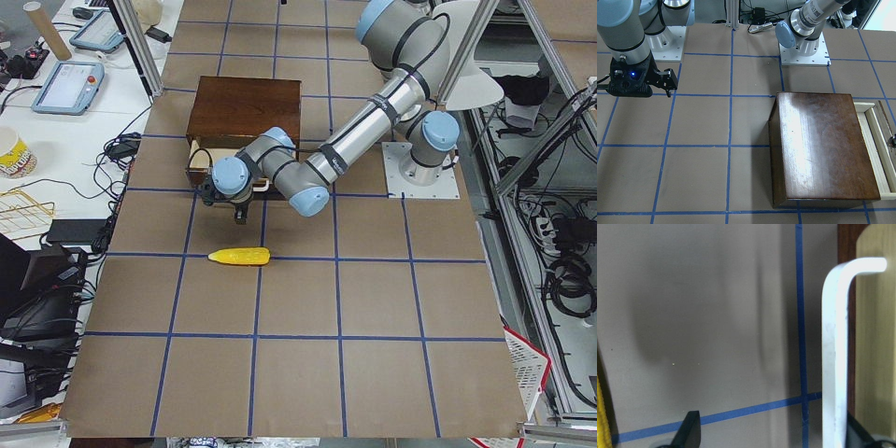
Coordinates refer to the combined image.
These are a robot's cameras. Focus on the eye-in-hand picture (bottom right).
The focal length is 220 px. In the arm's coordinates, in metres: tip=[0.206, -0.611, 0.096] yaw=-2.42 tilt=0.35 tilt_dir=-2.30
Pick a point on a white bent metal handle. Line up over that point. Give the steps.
White bent metal handle: at (835, 355)
Going straight down, the gripper lands at: (729, 380)
Gap right in the image ≈ 0.031 m
Gap up in the image ≈ 0.047 m
Image right, in the arm's axes = (cos(yaw), sin(yaw)) = (cos(-2.42), sin(-2.42)) = (-0.751, -0.661)
Image up, in the arm's axes = (-sin(yaw), cos(yaw)) = (0.661, -0.751)
Move = gap right · image right + gap up · image up = 0.031 · (-0.751, -0.661) + 0.047 · (0.661, -0.751) = (0.008, -0.056) m
Target = tip + move = (0.206, -0.611) + (0.008, -0.056) = (0.214, -0.667) m
Length of the move = √(0.008² + (-0.056)²) = 0.057 m
Lined up to begin with (within 0.02 m)? 0.057 ≥ 0.02, so no
